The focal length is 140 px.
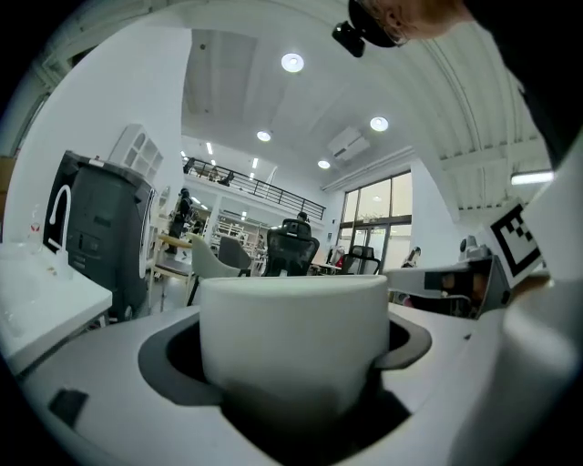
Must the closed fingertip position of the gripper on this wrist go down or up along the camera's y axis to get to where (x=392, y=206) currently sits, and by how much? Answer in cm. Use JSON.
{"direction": "up", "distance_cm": 102.3}

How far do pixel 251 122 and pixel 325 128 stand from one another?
3109 millimetres

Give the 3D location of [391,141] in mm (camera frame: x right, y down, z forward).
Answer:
(3375, -3205, 3650)

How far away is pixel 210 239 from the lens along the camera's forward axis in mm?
5241

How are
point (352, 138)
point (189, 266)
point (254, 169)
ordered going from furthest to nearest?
1. point (254, 169)
2. point (352, 138)
3. point (189, 266)

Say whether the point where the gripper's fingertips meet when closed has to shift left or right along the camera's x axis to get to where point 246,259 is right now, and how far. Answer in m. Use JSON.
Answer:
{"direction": "left", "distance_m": 0.449}

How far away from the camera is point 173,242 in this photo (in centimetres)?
86.3

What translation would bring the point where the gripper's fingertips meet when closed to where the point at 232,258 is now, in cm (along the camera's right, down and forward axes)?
(-59.0, 18.7, 114.0)

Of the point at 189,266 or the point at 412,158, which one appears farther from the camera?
the point at 412,158

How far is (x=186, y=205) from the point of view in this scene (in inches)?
103.76

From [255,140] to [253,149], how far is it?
436mm

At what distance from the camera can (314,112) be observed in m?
3.90

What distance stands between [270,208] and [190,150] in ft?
16.89

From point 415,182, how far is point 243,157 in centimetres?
719.3

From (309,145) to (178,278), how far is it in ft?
21.14

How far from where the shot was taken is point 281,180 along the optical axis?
654.3 cm

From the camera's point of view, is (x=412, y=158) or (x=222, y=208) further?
(x=222, y=208)

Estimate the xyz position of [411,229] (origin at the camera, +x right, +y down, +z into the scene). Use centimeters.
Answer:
(323.5, -11.3, 312.2)

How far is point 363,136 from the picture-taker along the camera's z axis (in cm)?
405.8

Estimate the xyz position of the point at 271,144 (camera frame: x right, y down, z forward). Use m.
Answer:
(-1.065, -4.258, 5.823)

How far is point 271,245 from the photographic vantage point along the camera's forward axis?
135.6cm

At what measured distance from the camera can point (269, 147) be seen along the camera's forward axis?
19.317 ft

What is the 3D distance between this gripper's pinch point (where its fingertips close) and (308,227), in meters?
1.23

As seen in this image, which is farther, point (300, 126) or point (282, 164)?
point (282, 164)

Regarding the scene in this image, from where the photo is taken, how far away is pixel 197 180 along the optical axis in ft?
16.53

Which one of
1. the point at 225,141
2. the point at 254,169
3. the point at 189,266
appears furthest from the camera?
the point at 254,169

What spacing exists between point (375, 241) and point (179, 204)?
5918 mm
